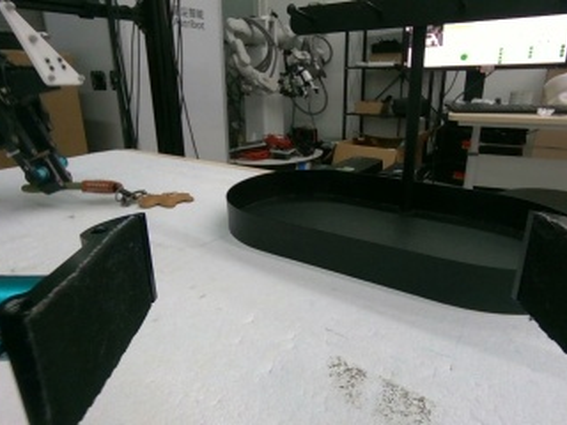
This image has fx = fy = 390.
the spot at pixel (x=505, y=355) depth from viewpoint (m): 0.19
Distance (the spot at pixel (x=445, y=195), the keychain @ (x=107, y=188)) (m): 0.35
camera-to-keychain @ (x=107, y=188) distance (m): 0.42
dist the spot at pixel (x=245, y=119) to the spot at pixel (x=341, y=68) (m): 0.94
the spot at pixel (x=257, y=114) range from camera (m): 3.29
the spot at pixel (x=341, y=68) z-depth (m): 3.32
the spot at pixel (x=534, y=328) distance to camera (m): 0.21
